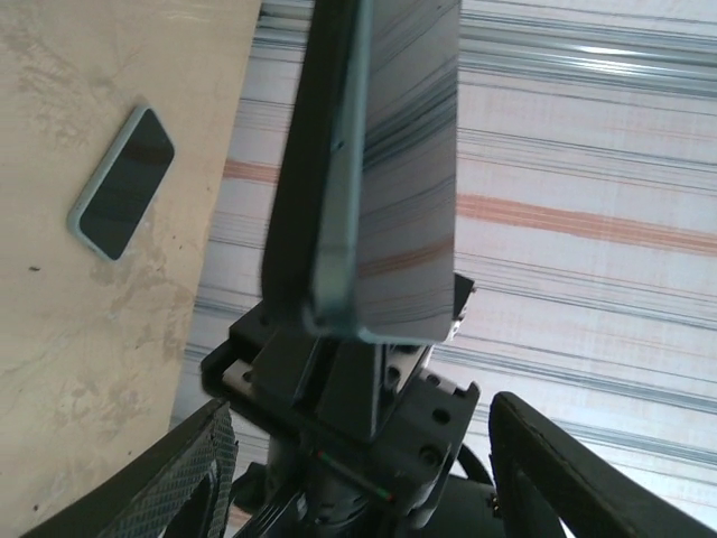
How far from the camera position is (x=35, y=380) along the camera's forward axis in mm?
362

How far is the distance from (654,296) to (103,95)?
729mm

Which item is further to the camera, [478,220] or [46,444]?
[478,220]

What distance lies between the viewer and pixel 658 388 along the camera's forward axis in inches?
24.27

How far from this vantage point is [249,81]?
71.7 cm

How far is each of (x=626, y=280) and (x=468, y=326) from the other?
239 mm

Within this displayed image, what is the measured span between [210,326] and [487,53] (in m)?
0.61

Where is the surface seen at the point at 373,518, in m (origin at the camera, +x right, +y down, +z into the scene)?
(0.009, 0.114, 0.195)

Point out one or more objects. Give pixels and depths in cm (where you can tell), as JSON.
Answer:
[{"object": "teal-rimmed phone", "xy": [121, 181], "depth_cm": 41.0}, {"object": "glossy screen", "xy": [397, 158]}]

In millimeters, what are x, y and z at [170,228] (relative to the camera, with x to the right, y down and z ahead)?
(-221, -46, 525)

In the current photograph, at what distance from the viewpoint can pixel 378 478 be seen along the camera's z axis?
0.458ft

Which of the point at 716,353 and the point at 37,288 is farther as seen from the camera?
the point at 716,353

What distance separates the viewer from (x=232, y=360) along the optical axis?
0.18 metres

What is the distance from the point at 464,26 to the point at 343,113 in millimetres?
684

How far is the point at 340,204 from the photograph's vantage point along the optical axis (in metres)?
0.08

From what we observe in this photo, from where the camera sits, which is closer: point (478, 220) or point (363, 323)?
point (363, 323)

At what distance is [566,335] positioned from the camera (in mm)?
635

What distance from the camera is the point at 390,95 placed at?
92 millimetres
